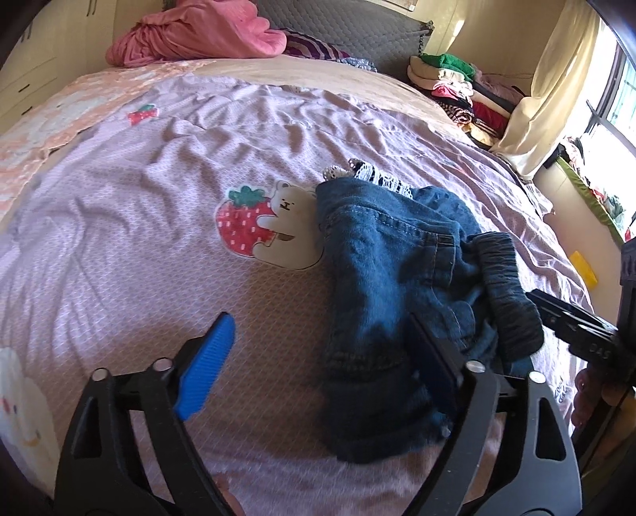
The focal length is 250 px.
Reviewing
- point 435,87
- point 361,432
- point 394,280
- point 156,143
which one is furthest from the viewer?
point 435,87

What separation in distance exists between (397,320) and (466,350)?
0.041 metres

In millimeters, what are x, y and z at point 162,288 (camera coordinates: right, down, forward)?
(-100, 23, 135)

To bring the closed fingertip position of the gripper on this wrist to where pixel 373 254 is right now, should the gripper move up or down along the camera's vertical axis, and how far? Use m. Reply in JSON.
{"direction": "up", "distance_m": 0.034}

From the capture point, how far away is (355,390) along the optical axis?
0.095 m

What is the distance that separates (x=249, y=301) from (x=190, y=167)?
14.2 centimetres

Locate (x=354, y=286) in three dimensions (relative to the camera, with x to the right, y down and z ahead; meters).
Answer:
(0.019, 0.016, 0.120)

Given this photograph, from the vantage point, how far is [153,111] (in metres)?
0.276

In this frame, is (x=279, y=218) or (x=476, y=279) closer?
(x=476, y=279)

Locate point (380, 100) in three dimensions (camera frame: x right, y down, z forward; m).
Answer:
(0.206, -0.499, 0.666)

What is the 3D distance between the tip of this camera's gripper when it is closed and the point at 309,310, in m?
0.019

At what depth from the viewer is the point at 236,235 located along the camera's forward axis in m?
0.171

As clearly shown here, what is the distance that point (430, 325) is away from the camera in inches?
4.52

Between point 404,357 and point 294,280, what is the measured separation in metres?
0.087

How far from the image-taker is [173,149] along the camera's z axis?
7.99 inches

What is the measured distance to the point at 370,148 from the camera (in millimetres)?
306

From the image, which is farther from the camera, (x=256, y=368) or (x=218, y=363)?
(x=256, y=368)

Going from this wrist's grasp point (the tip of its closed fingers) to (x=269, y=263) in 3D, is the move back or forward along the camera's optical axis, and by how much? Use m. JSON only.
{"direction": "forward", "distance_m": 0.033}

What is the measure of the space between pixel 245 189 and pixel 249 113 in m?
0.194

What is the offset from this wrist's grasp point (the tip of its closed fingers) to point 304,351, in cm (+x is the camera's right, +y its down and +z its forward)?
(-0.7, 2.1, 0.1)

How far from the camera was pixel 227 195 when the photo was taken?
0.626 ft

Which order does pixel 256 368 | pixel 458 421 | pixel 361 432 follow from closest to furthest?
pixel 458 421 < pixel 361 432 < pixel 256 368

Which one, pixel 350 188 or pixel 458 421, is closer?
pixel 458 421

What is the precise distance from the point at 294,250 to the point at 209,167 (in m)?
0.115

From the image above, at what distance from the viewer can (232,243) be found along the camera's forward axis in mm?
167

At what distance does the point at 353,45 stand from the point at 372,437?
204.2cm

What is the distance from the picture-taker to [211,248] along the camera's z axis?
0.161 m
